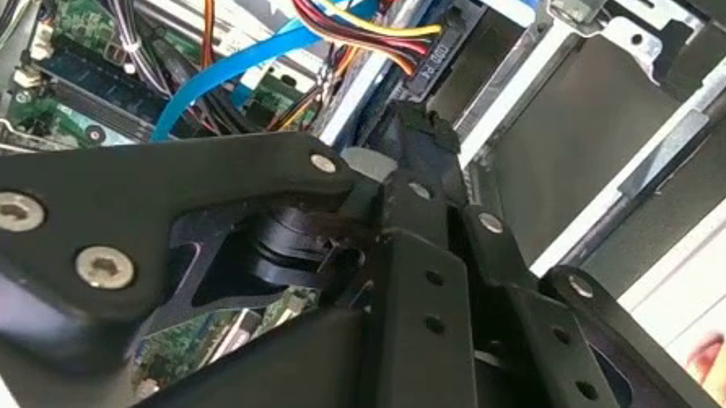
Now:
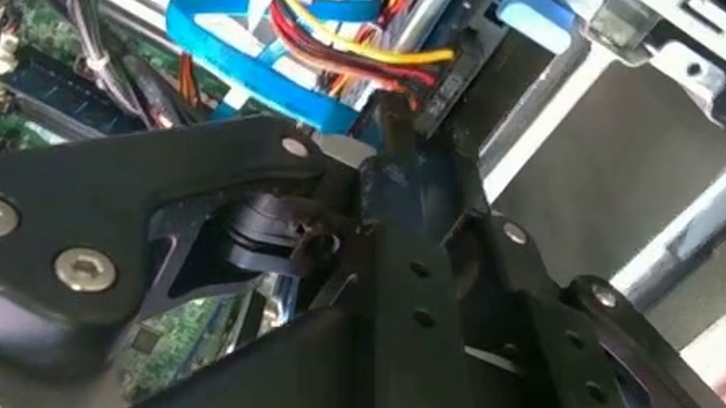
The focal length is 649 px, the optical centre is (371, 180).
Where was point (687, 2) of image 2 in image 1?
out of view
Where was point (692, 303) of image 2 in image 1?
[641, 235]
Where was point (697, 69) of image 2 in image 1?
[639, 38]
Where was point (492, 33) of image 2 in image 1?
[473, 11]
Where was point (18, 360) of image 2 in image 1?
on the gripper
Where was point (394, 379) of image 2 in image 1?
on the gripper
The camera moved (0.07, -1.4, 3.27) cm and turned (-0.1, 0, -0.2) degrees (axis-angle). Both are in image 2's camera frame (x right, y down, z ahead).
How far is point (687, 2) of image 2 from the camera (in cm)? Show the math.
In image 1: out of view, so can't triangulate
Depth by eye ≈ 12.6 cm
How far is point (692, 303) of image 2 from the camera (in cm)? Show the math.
In image 1: (641, 235)
Lens distortion: small
Without the rotation = (641, 235) rotated by (0.1, 0, 0.2) degrees = (641, 235)
Shift in y = 235 - 303 = -68 px
Pixels from centre = 235 - 180 = 55 px
Depth = (focal length * move down - pixels from centre * move ahead) / shift = (649 * (-1.4) - 55 * 3.27) / (-68) = (-908.6 - 179.85) / (-68) = -1088.45 / (-68) = 16.0 cm
